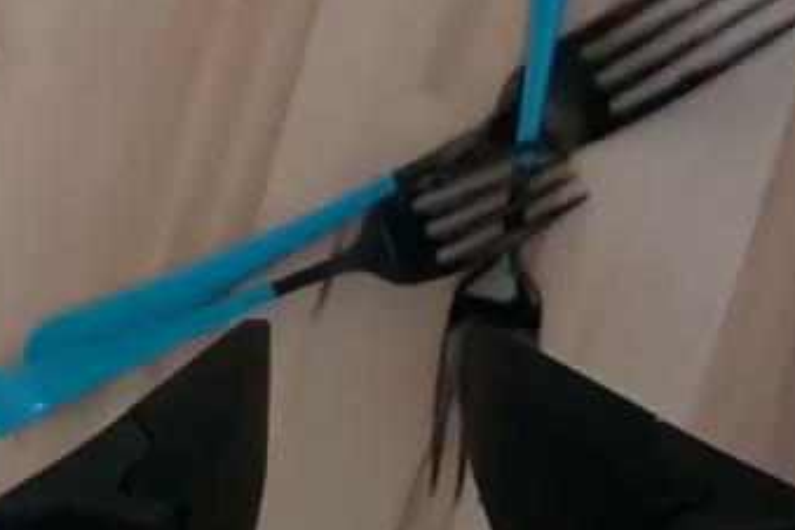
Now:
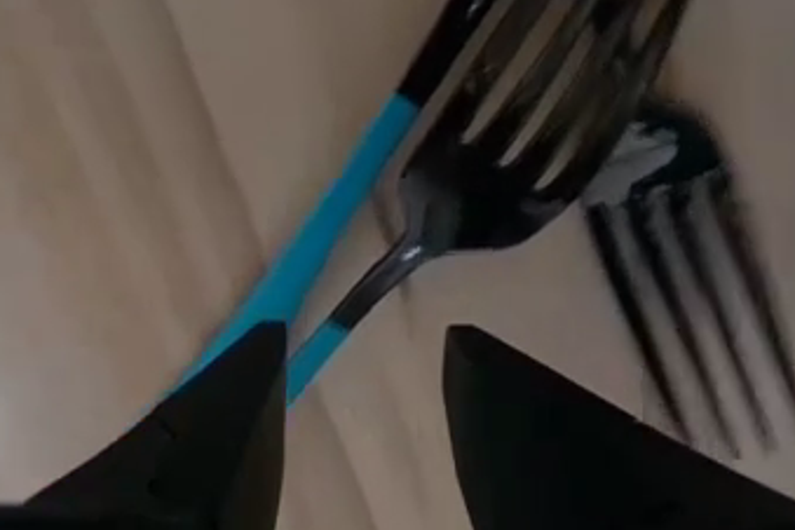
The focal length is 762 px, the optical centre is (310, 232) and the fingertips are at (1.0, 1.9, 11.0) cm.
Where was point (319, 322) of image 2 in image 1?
[262, 282]
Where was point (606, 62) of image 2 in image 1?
[507, 211]
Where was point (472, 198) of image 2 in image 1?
[398, 246]
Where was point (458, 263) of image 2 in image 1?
[368, 282]
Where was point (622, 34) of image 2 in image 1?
[520, 207]
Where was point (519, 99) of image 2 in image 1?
[457, 197]
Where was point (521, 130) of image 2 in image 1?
[448, 217]
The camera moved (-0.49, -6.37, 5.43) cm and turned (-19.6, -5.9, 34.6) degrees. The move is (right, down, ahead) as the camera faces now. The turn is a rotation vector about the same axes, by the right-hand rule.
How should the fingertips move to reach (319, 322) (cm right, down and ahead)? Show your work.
Match in image 1: (262, 282)
Lens distortion: small
Without the rotation = (262, 282) rotated by (19.6, 5.9, -34.6) degrees = (295, 28)
Parallax in y = 28 - 322 = -294 px
Pixels from centre = 28 - 232 = -204 px
Depth = (focal length * move down - pixels from centre * move ahead) / parallax = (762 * (-6.37) - (-204) * 5.43) / (-294) = (-4853.94 - (-1107.72)) / (-294) = -3746.22 / (-294) = 12.7 cm
Right of the camera = (x - centre x) * depth / focal length = (319 - 310) * 12.7 / 762 = 0.1 cm
Down from the camera = (y - centre y) * depth / focal length = (322 - 232) * 12.7 / 762 = 1.5 cm
From the fingertips = (right, down, depth) - fingertips = (0.1, 1.5, 12.7) - (1.0, 1.9, 11.0) = (-0.9, -0.4, 1.7) cm
Between the fingers? no
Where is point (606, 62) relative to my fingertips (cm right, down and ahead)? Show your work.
Match in image 1: (507, 211)
Lens distortion: small
Without the rotation = (507, 211) rotated by (19.6, 5.9, -34.6) degrees = (476, -205)
Parallax in y = -205 - 62 = -267 px
Pixels from centre = -205 - 232 = -437 px
Depth = (focal length * move down - pixels from centre * move ahead) / parallax = (762 * (-6.37) - (-437) * 5.43) / (-267) = (-4853.94 - (-2372.91)) / (-267) = -2481.03 / (-267) = 9.3 cm
Right of the camera = (x - centre x) * depth / focal length = (606 - 310) * 9.3 / 762 = 3.6 cm
Down from the camera = (y - centre y) * depth / focal length = (62 - 232) * 9.3 / 762 = -2.1 cm
From the fingertips = (right, down, depth) - fingertips = (3.6, -2.1, 9.3) - (1.0, 1.9, 11.0) = (2.6, -4.0, -1.7) cm
Between the fingers? no
